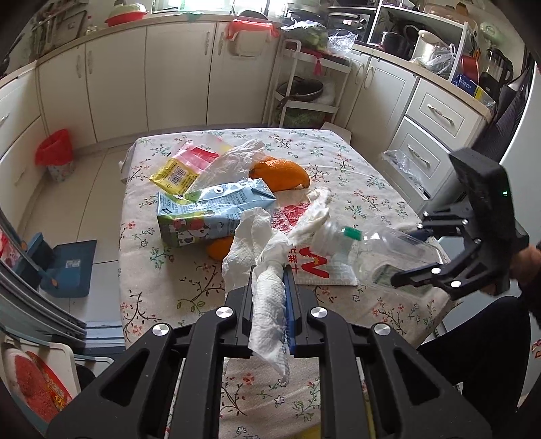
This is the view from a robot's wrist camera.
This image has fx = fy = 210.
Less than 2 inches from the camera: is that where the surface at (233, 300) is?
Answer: no
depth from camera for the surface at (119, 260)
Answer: 187 millimeters
